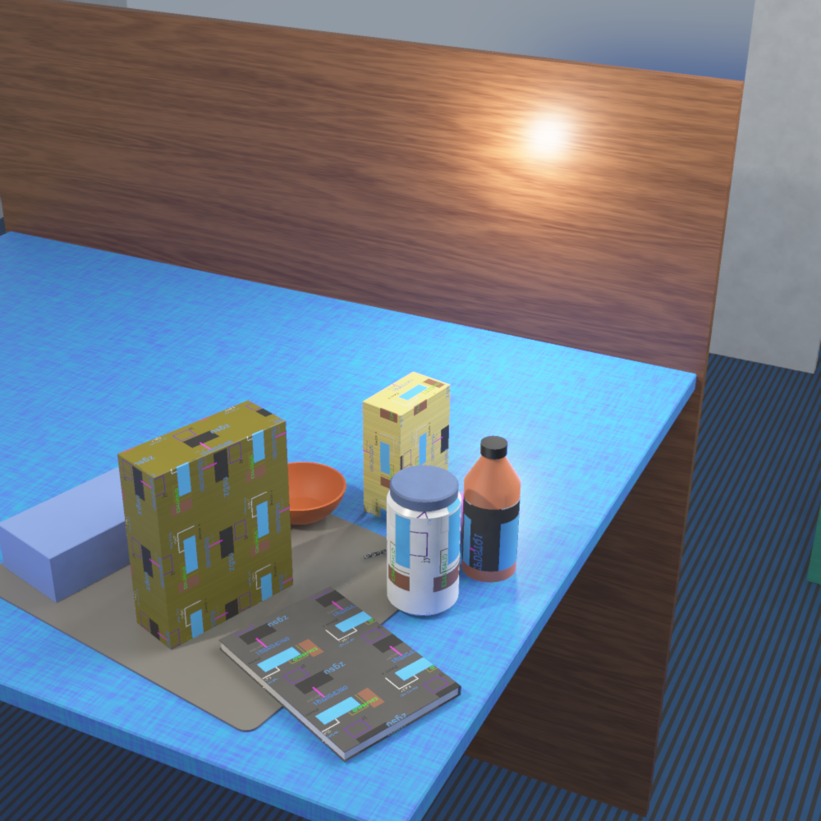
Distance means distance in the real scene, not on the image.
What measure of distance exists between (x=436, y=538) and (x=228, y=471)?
228mm

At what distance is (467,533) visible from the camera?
146.0 cm

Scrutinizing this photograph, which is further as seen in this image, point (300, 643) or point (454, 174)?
point (454, 174)

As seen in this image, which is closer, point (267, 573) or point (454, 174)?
point (267, 573)

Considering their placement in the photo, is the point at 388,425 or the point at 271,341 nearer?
the point at 388,425

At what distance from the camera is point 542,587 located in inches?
57.77

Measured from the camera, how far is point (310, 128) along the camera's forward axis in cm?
205.1

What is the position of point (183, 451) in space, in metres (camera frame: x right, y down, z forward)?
(-0.229, 0.041, 1.303)

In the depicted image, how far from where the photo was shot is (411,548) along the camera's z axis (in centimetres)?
136.8

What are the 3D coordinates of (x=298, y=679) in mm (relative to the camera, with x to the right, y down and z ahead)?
(-113, 271, 1302)

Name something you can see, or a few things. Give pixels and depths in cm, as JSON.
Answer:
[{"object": "bottle", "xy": [491, 515], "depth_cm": 143.1}, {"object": "jar", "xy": [423, 539], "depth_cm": 136.0}]

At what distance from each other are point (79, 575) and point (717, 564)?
77.74 inches

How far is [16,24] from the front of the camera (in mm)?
2221

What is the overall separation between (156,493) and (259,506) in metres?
0.142

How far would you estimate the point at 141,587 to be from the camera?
136.1cm

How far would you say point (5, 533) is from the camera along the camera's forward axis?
1.454 metres

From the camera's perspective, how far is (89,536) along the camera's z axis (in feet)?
4.721

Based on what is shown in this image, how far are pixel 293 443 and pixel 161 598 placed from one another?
17.69 inches
